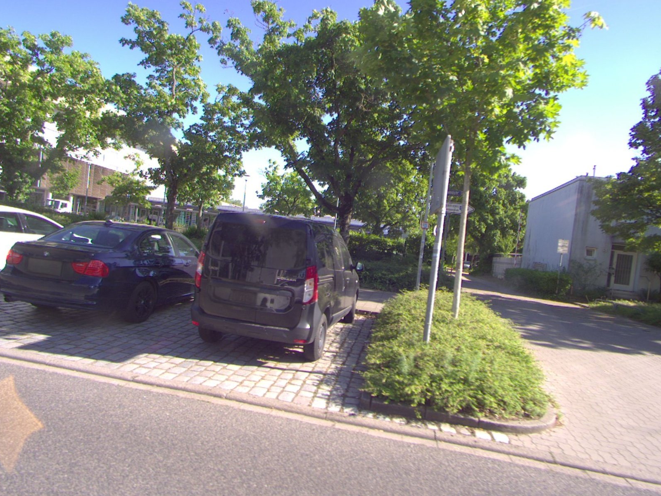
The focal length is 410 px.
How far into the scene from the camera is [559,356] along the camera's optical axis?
23.0 ft

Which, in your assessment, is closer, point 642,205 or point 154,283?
point 154,283

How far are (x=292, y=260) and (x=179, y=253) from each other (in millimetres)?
3377

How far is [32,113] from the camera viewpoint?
17.7m

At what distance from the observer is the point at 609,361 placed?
710 cm

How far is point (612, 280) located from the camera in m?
21.9

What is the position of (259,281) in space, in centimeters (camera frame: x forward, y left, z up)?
(487, 84, -38)

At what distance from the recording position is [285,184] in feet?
113

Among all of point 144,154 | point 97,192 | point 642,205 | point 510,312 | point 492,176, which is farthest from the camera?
point 97,192

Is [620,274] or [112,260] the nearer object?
[112,260]

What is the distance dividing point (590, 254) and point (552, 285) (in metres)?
3.47

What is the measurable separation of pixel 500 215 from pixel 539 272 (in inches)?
807

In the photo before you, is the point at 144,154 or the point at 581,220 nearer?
the point at 144,154

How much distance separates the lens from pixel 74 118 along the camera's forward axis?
1907 cm

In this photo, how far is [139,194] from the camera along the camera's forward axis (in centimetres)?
3659

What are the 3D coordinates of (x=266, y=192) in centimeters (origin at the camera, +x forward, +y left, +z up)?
(3413, 530, 440)

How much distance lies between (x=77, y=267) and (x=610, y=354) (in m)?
9.13

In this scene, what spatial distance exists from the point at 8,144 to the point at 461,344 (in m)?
20.5

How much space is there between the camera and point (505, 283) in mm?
30174

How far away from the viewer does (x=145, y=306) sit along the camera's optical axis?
6.30 meters

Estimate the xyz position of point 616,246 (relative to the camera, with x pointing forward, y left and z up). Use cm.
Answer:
(2193, -1564, 10)

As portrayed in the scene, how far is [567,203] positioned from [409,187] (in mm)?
11716

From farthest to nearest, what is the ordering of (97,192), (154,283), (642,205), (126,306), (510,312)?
(97,192) > (642,205) > (510,312) > (154,283) > (126,306)
